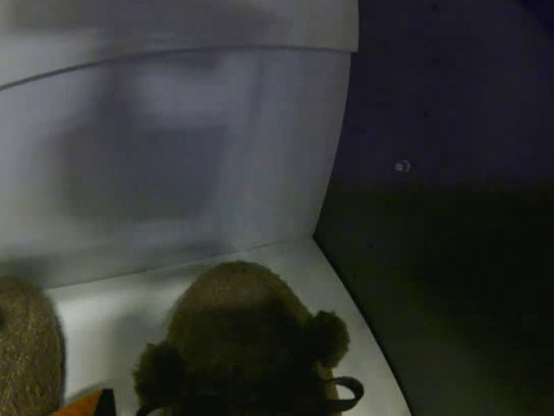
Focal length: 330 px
[request] Work out whether the white floor at (x=126, y=308) or the spot at (x=222, y=57) is the more distant one.
[reply] the white floor at (x=126, y=308)
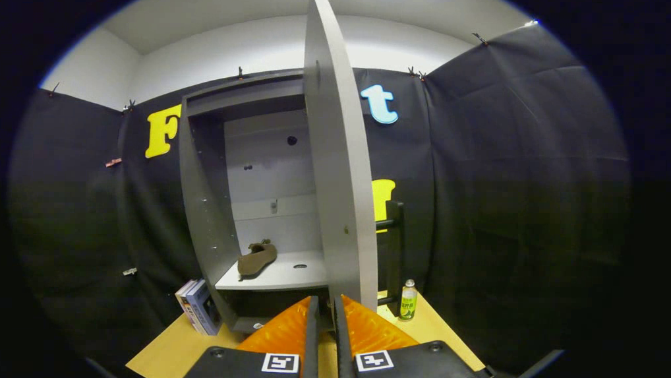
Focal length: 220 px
[request] Work out whether the small green-labelled bottle at (x=407, y=299) or the spot at (x=184, y=66) is the more distant one.
[reply] the spot at (x=184, y=66)
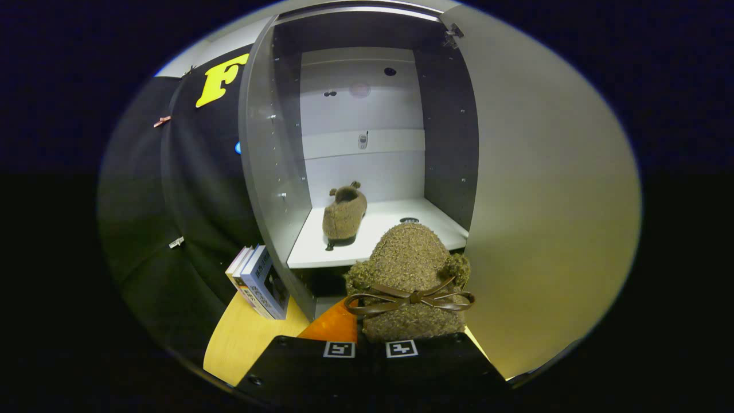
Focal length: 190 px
[request] Work out whether the spot at (x=416, y=176) or the shelf at (x=382, y=222) is the more distant one.
[reply] the spot at (x=416, y=176)
